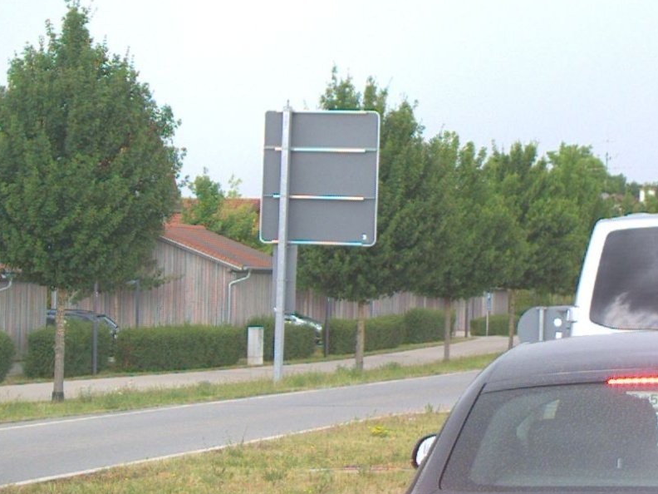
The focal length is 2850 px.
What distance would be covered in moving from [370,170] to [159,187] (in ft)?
36.2

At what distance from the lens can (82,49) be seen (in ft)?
168

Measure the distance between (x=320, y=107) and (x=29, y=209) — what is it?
12574 millimetres

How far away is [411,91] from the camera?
73.4 metres

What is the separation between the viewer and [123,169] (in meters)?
50.0

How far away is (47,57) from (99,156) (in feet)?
6.56

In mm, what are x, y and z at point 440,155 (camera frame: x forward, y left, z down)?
(72531, -2816, -2312)

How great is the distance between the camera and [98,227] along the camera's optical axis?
4980 cm

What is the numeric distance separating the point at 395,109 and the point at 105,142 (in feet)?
78.7

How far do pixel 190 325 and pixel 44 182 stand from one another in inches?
1077

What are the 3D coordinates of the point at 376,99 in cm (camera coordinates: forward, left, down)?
(7329, -122, -374)

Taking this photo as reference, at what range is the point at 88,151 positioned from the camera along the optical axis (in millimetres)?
50412

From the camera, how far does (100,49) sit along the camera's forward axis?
50.6 metres

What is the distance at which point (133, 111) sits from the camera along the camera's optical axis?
4991 centimetres

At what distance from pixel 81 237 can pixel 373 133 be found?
12.6m

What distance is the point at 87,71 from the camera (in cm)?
5042

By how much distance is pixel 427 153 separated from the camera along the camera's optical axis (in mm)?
72357

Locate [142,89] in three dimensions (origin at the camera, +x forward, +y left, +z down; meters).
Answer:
(49.87, 3.26, -2.75)
